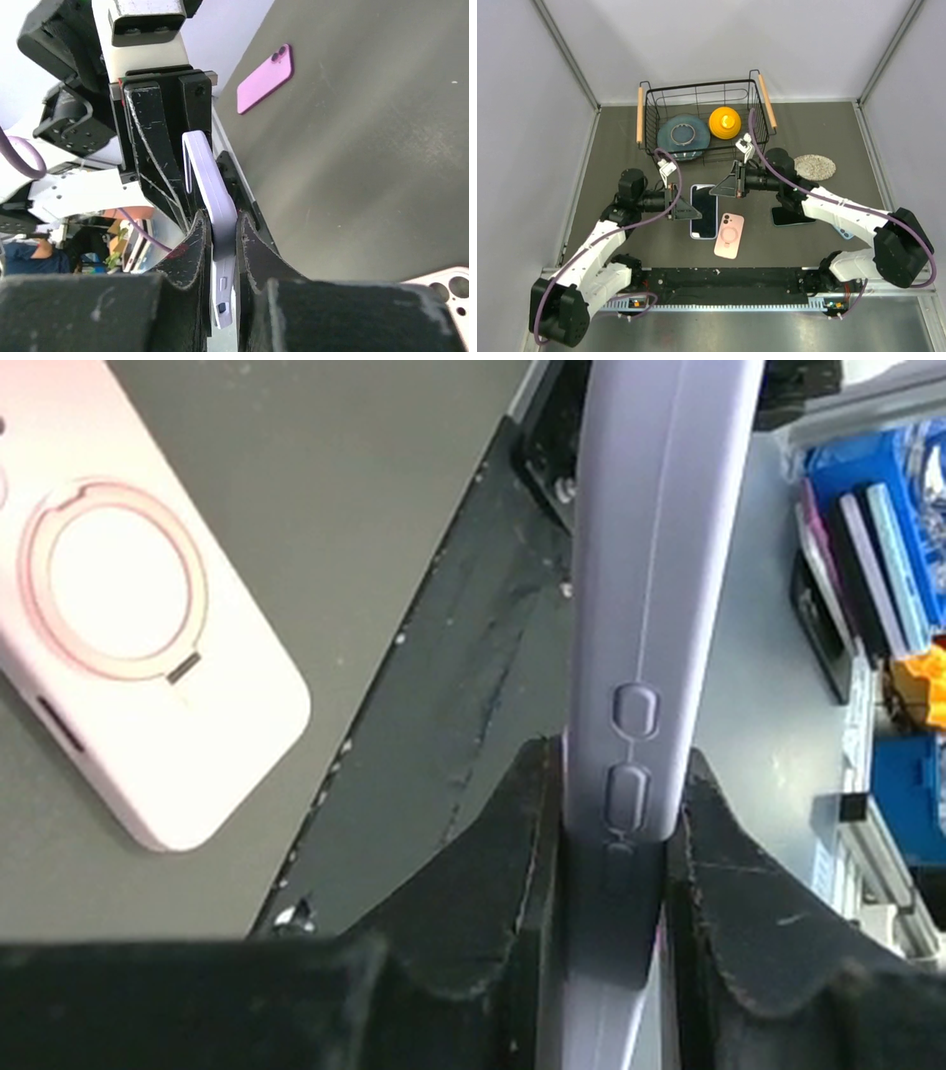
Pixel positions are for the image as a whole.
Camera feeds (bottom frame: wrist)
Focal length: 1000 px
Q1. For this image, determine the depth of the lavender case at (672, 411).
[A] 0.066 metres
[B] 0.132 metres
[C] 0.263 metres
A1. A

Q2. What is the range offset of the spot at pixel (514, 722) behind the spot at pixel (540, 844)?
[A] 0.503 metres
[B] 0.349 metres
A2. B

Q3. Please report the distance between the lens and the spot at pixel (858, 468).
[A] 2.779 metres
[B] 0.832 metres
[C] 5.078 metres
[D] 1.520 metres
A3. B

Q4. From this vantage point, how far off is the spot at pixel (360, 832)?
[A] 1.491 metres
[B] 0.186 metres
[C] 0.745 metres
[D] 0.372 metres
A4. D

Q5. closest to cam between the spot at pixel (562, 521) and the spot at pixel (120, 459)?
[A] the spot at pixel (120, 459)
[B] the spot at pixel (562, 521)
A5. A

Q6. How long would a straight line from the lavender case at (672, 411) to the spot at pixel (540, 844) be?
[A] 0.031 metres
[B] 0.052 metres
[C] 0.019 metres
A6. B

